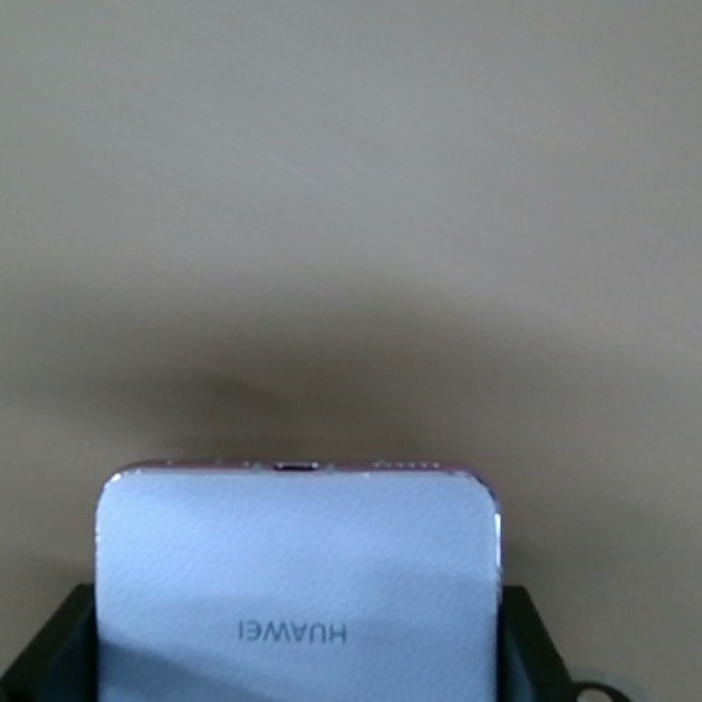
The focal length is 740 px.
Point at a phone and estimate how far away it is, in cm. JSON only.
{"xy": [295, 613], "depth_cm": 13.1}
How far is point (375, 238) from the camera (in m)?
0.181
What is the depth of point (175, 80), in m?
0.176
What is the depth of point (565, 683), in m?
0.114
